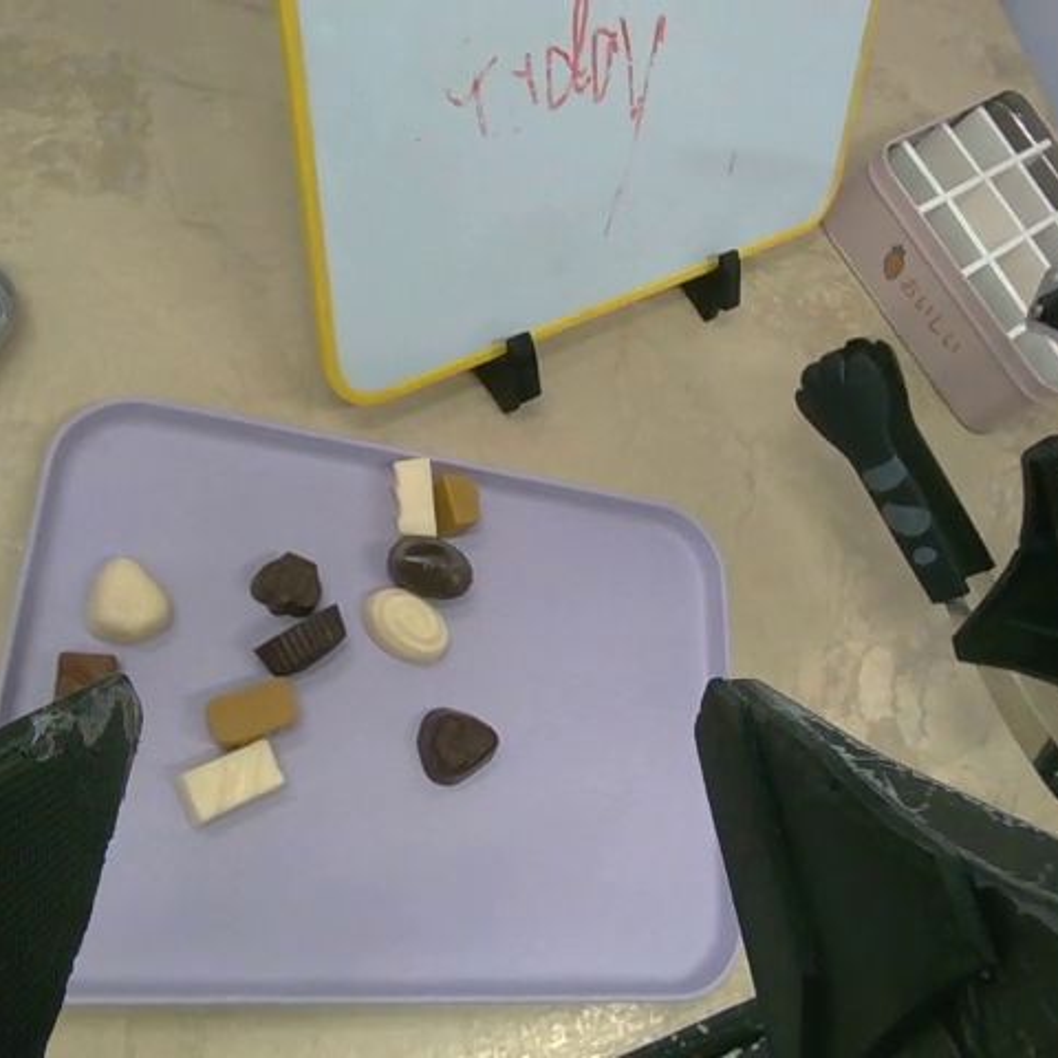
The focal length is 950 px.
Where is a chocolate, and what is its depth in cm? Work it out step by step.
Position in the image: (430, 567)
Edges: (386, 568), (470, 568)
Size in pixels = 470 - 386 = 84 px
True size ≈ 3.5 cm
Depth = focal length · true size / size in pixels = 950 · 3.5 / 84 = 39.6 cm
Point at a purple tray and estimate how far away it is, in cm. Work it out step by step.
Position in the image: (380, 887)
Edges: (368, 446), (368, 1001)
Size in pixels = 1001 - 446 = 555 px
True size ≈ 22.2 cm
Depth = focal length · true size / size in pixels = 950 · 22.2 / 555 = 38.0 cm
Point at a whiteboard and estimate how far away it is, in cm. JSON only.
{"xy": [560, 144], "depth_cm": 40.2}
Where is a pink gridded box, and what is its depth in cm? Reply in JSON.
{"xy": [957, 219], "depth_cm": 56.7}
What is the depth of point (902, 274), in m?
0.571
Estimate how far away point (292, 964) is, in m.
0.342
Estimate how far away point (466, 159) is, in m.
0.375
